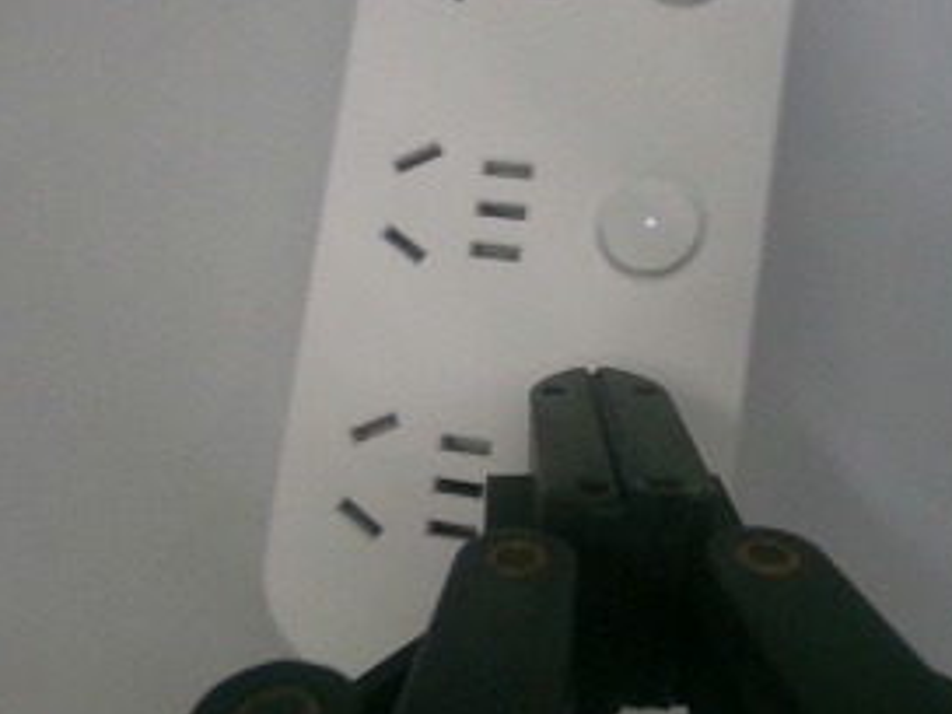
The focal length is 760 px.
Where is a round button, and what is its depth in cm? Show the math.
Pixel: (649, 215)
Opposite edges: (616, 192), (685, 261)
Size in the image = √((685 - 616)² + (261 - 192)²) = 98 px
True size ≈ 1.4 cm
Depth = focal length · true size / size in the image = 760 · 1.4 / 98 = 10.9 cm
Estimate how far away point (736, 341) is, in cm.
10.7
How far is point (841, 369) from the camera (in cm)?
13.6
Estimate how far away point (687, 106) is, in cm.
11.1
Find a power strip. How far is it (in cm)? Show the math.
Pixel: (540, 246)
Opposite edges: (311, 288), (746, 339)
Size in the image = √((746 - 311)² + (339 - 288)²) = 438 px
True size ≈ 6.5 cm
Depth = focal length · true size / size in the image = 760 · 6.5 / 438 = 11.3 cm
